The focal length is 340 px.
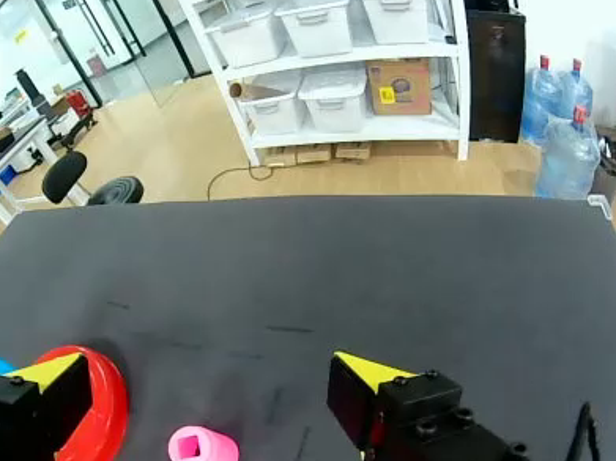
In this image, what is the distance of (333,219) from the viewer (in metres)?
0.39

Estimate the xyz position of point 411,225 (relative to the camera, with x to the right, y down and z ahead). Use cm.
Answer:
(11.7, -0.6, 36.0)

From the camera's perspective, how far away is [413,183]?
146.6 centimetres

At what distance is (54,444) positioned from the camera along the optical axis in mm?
56

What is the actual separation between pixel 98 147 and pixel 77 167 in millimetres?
1848

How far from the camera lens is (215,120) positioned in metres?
2.39

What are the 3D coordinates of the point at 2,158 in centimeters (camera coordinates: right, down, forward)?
(-173.0, -46.6, 129.7)

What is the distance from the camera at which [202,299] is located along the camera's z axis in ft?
1.13

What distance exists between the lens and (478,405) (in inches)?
8.63

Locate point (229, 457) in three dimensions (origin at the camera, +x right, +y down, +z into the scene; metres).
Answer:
(-0.050, 0.175, 0.209)

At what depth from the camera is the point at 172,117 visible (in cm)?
268.0

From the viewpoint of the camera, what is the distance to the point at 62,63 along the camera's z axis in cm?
332.0

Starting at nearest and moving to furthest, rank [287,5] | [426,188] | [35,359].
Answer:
[35,359] → [287,5] → [426,188]

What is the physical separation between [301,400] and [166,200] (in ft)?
5.85

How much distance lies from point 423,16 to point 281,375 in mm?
1311

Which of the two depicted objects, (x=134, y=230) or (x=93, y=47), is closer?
(x=134, y=230)

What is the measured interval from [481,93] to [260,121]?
1114mm

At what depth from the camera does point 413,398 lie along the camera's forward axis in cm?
7.1

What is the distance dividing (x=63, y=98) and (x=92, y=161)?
1.82 meters

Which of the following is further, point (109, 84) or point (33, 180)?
point (109, 84)

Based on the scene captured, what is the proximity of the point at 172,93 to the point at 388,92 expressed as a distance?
2.63m

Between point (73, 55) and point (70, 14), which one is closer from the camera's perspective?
point (70, 14)

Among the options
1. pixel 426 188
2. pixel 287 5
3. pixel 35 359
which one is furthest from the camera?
pixel 426 188
